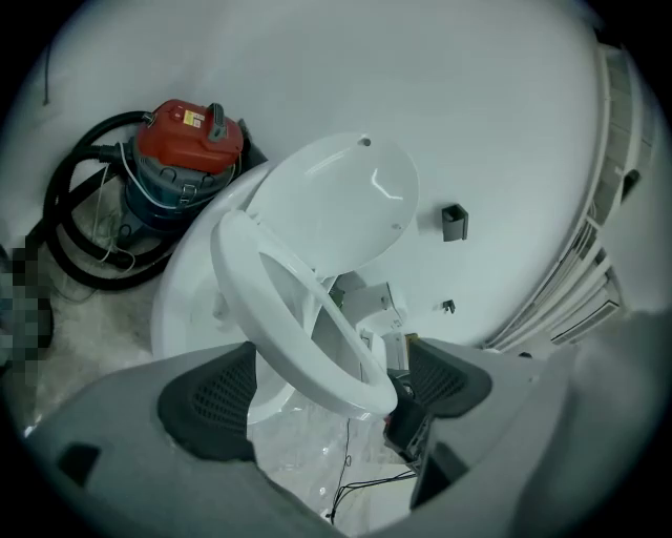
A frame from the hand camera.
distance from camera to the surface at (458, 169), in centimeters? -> 56.2
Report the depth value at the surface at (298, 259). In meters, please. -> 0.461
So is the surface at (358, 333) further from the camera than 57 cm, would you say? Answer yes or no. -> Yes.
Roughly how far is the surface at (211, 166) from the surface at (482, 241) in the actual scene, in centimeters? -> 145.5
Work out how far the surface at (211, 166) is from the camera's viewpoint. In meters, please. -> 0.312
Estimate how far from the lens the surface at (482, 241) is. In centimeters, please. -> 86.7
